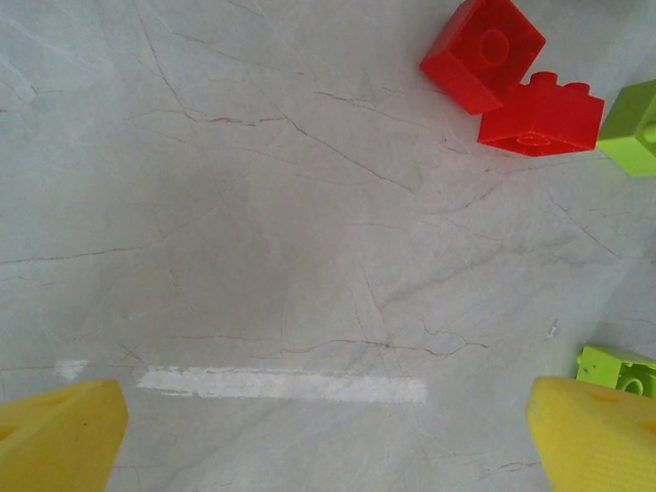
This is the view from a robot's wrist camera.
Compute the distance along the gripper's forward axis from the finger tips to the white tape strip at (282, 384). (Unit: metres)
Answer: 0.055
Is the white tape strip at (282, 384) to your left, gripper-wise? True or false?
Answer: True
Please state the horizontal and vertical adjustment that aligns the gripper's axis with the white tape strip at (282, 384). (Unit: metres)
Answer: left: 0.017, down: 0.050
